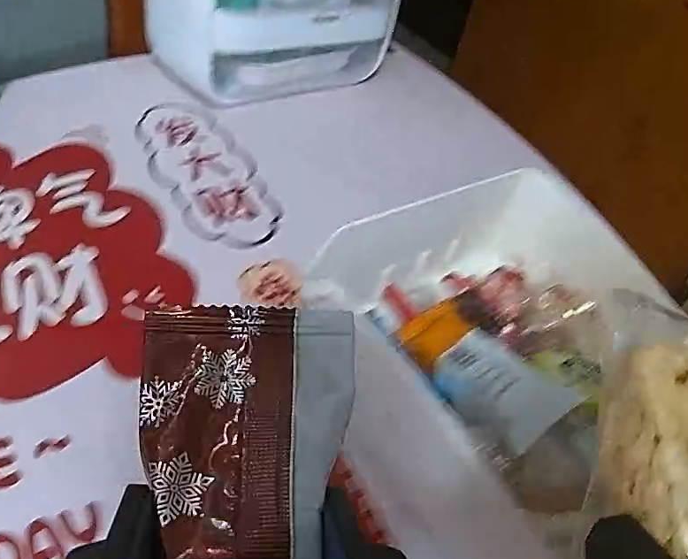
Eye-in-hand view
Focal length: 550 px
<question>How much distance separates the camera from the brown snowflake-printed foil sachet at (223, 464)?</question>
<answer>105mm</answer>
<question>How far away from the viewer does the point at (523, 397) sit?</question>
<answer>268mm</answer>
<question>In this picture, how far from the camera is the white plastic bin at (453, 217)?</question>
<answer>380mm</answer>
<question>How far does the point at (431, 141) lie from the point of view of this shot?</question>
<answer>581mm</answer>
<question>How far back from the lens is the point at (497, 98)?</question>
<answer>2066mm</answer>
